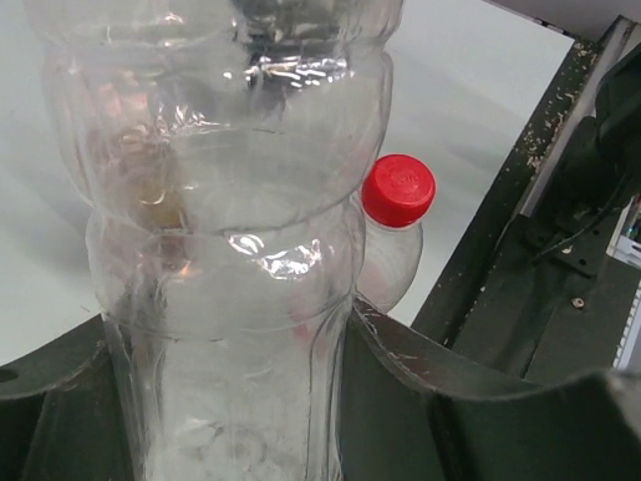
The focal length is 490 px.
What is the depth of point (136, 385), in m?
0.11
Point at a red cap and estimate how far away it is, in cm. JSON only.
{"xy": [398, 192], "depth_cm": 21.8}
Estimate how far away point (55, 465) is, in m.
0.07
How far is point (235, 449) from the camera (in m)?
0.08
